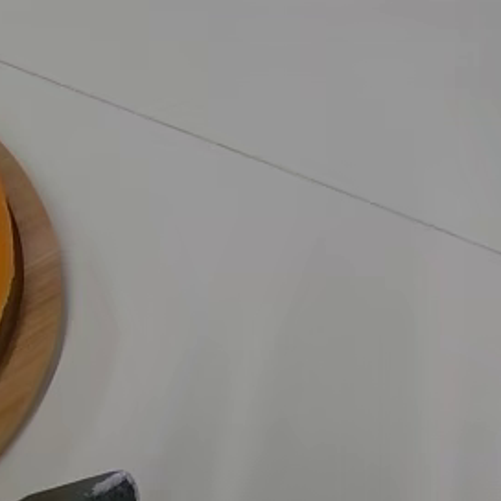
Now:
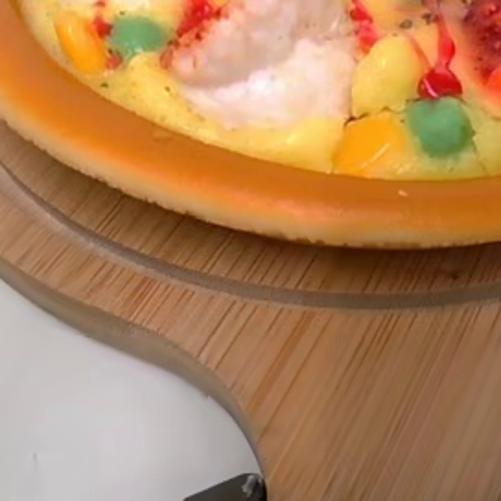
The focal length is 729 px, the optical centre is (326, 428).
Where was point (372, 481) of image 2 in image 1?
out of view
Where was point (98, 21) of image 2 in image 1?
out of view
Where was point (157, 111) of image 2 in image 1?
out of view
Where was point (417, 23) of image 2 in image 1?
out of view
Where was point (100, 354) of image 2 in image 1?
out of view
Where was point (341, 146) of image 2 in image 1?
out of view
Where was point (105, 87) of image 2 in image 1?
out of view
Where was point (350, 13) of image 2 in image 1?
out of view
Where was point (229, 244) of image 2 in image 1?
out of view
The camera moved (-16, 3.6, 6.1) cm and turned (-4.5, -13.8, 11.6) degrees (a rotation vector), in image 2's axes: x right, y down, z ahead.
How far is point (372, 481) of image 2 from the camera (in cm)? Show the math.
Match in image 1: out of view, so can't triangulate
Depth by eye ≈ 9.7 cm
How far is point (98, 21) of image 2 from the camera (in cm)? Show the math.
Match in image 1: out of view, so can't triangulate
Depth by eye ≈ 11.6 cm
